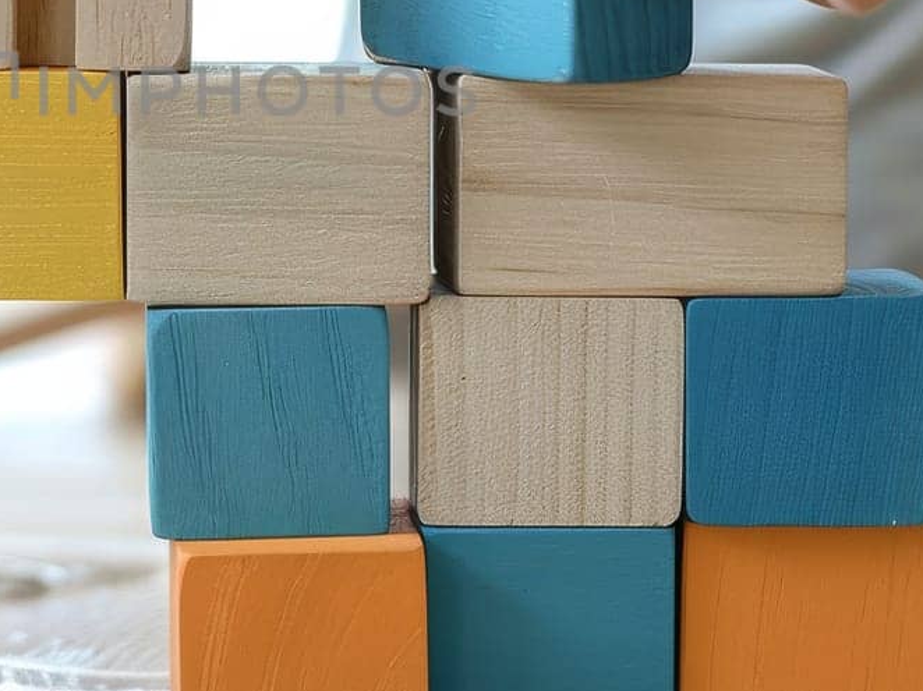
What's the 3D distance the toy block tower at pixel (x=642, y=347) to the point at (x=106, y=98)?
About 95 millimetres apart.
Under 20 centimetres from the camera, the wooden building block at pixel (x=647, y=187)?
No
